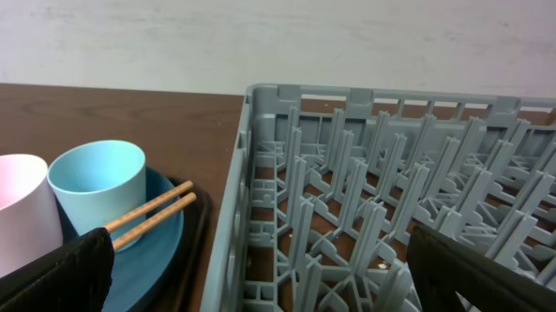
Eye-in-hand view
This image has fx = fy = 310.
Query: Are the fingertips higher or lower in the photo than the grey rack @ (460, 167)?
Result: In the photo, the fingertips appear lower than the grey rack @ (460, 167).
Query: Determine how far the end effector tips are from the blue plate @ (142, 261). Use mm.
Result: My estimate: 219 millimetres.
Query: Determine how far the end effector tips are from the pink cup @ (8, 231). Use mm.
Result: My estimate: 222 millimetres.
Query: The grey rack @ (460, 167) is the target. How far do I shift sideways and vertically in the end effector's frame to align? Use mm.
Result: Go 260 millimetres right and 116 millimetres down.
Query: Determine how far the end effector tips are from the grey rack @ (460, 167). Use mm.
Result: My estimate: 387 millimetres.
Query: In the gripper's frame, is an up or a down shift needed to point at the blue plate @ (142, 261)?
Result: You'd move down.
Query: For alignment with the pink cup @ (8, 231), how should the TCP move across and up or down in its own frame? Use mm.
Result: Go 180 millimetres left and 81 millimetres down.
